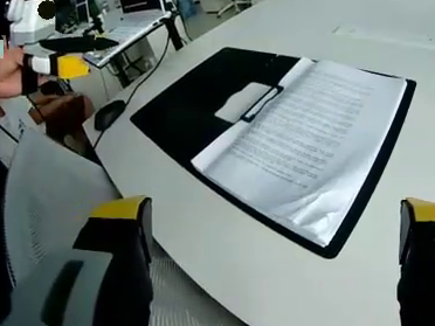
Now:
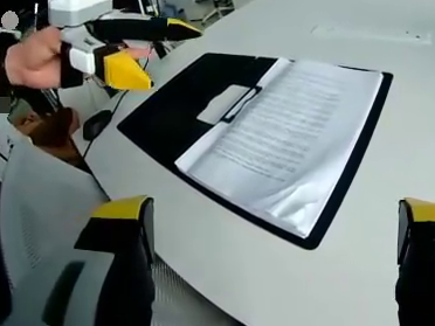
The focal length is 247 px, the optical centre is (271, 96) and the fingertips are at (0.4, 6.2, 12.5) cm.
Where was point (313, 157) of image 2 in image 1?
[336, 164]
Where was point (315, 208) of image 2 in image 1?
[336, 217]
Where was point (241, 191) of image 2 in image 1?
[260, 195]
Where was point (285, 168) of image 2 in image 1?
[308, 174]
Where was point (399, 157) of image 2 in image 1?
[420, 168]
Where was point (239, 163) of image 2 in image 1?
[259, 165]
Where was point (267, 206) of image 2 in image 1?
[288, 212]
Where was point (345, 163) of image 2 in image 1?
[368, 171]
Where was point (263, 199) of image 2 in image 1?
[284, 205]
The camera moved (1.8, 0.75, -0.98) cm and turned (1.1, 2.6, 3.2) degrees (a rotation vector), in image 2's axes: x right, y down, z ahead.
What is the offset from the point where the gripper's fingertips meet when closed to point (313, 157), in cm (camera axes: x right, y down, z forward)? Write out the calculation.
Same point in image 1: (336, 164)
Lens distortion: too large to triangulate
Depth by eye ≈ 28.7 cm
Right of the camera ≈ 5.1 cm
Down from the camera ≈ 7.4 cm
Offset = (right, down, depth) - fingertips = (5.1, 7.4, 28.7) - (0.4, 6.2, 12.5) = (4.7, 1.2, 16.2) cm
Is that point where the fingertips would close? no
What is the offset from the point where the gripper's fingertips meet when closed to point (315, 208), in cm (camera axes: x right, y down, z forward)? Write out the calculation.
Same point in image 1: (336, 217)
Lens distortion: too large to triangulate
Depth by eye ≈ 23.3 cm
Right of the camera ≈ 4.5 cm
Down from the camera ≈ 11.6 cm
Offset = (right, down, depth) - fingertips = (4.5, 11.6, 23.3) - (0.4, 6.2, 12.5) = (4.1, 5.4, 10.8) cm
Is that point where the fingertips would close? no
